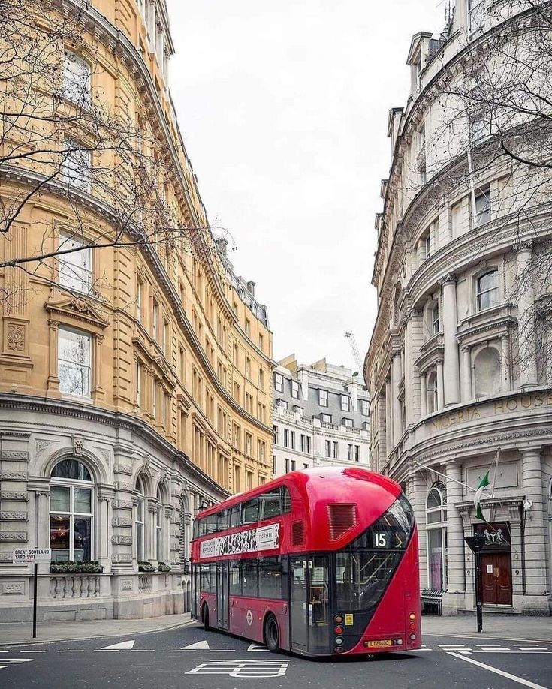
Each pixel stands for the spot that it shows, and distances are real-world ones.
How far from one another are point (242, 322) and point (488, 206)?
141 ft

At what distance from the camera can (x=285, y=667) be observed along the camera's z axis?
17500 mm

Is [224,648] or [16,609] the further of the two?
[16,609]

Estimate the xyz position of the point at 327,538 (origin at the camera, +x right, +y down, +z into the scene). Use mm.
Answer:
(957, 3586, 18000)

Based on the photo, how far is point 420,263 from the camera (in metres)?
42.9

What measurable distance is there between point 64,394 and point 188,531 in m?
19.6

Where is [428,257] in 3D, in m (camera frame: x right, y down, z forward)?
(6.12, -3.48, 39.12)

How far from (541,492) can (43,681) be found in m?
21.5

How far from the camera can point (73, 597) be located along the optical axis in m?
29.9

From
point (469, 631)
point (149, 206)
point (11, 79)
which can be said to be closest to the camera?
point (11, 79)

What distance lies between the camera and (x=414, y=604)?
18.3 meters

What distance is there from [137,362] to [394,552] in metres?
20.0

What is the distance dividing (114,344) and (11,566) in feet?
26.5

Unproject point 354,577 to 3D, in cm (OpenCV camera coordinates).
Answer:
(145, 428, 1789)

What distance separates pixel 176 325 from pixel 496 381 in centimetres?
1629

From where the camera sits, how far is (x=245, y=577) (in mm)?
22969

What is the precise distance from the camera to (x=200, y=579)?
29797 mm

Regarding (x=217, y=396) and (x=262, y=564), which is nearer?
(x=262, y=564)

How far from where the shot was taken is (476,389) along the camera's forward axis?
36.0 m

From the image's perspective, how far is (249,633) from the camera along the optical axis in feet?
73.4

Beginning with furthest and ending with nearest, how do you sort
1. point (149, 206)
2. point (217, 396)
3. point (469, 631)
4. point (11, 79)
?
point (217, 396) → point (469, 631) → point (149, 206) → point (11, 79)

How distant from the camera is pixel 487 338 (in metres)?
35.2

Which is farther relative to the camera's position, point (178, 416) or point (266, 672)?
point (178, 416)
